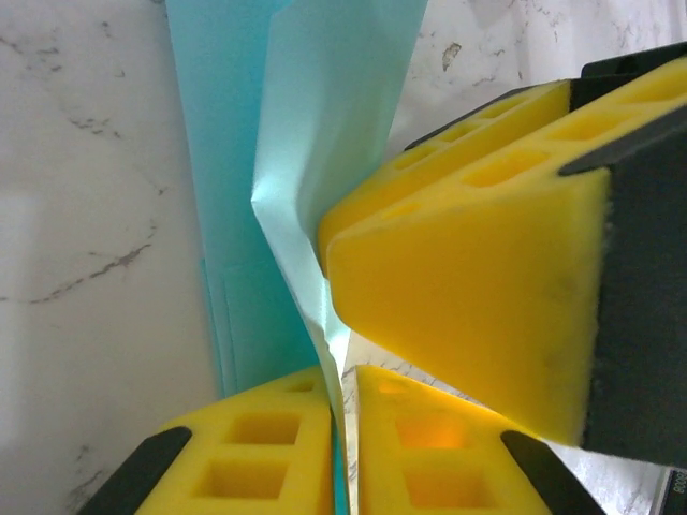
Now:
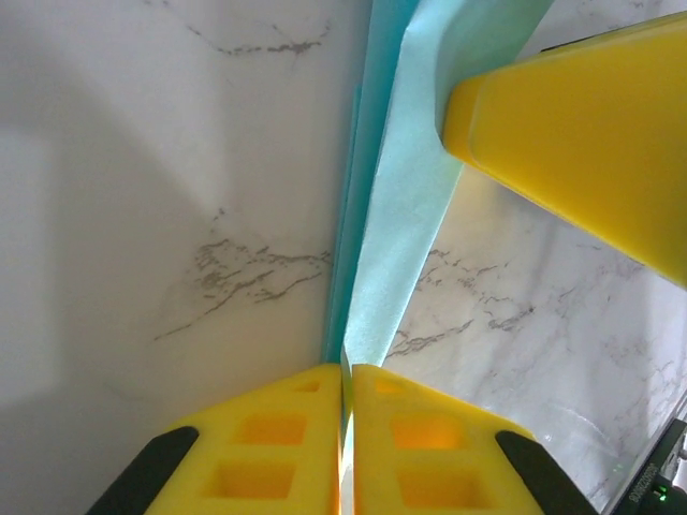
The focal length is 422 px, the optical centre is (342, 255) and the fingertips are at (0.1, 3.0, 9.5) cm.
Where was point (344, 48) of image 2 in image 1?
[179, 236]
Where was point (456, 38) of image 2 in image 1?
[312, 181]
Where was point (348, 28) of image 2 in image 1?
[177, 216]
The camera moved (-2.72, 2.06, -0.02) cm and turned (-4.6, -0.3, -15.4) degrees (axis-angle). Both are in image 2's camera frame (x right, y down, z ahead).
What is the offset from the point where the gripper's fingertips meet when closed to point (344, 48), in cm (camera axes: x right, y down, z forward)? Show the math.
Same point in image 1: (179, 236)
Lens distortion: small
With the camera's turn undone = (179, 236) rotated by (4.6, 0.3, 15.4) degrees = (195, 159)
Shift in x = 195 - 344 = -149 px
Pixels from centre = 195 - 342 = -147 px
Depth = (focal length × move right - pixels from centre × move ahead) / shift = (422 × (-2.72) - (-147) × (-0.02)) / (-149) = (-1147.84 - 2.94) / (-149) = -1150.78 / (-149) = 7.7 cm
Right of the camera = (x - centre x) × depth / focal length = (344 - 342) × 7.7 / 422 = 0.0 cm
Down from the camera = (y - centre y) × depth / focal length = (48 - 255) × 7.7 / 422 = -3.8 cm
Offset = (right, down, depth) - fingertips = (0.0, -3.8, 7.7) - (0.1, 3.0, 9.5) = (-0.1, -6.8, -1.8) cm
Between the fingers? no
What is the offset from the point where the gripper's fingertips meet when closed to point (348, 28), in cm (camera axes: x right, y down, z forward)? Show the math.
Same point in image 1: (177, 216)
Lens distortion: small
With the camera's turn undone = (177, 216) rotated by (4.6, 0.3, 15.4) degrees = (198, 139)
Shift in x = 198 - 348 = -150 px
Pixels from centre = 198 - 342 = -144 px
Depth = (focal length × move right - pixels from centre × move ahead) / shift = (422 × (-2.72) - (-144) × (-0.02)) / (-150) = (-1147.84 - 2.88) / (-150) = -1150.72 / (-150) = 7.7 cm
Right of the camera = (x - centre x) × depth / focal length = (348 - 342) × 7.7 / 422 = 0.1 cm
Down from the camera = (y - centre y) × depth / focal length = (28 - 255) × 7.7 / 422 = -4.1 cm
Offset = (right, down, depth) - fingertips = (0.1, -4.1, 7.7) - (0.1, 3.0, 9.5) = (0.0, -7.1, -1.8) cm
Between the fingers? no
